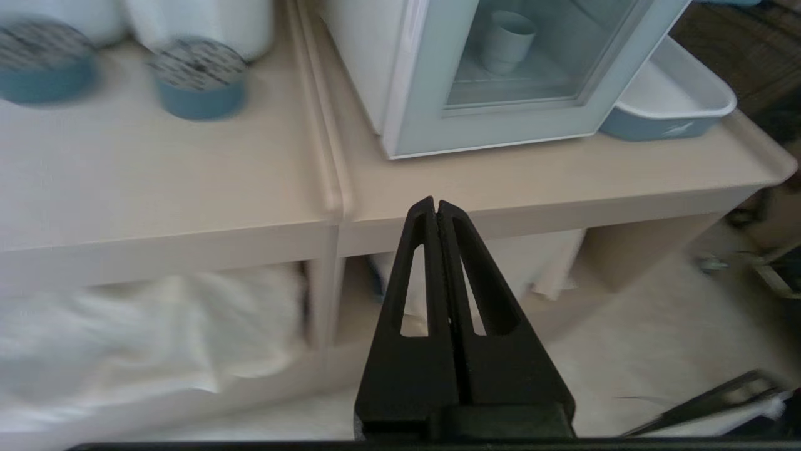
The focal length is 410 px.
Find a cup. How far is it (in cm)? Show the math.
Pixel: (507, 40)
Opposite edges: (484, 37), (527, 50)
Size in pixels = √((527 - 484)² + (50 - 37)²) = 45 px
Real size ≈ 7.1 cm
Depth = focal length · real size / size in pixels = 410 · 7.1 / 45 = 64.7 cm
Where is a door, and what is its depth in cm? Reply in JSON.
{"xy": [425, 126], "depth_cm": 54.4}
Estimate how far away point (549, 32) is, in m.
0.675
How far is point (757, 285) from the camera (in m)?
1.873
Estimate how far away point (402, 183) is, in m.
0.572
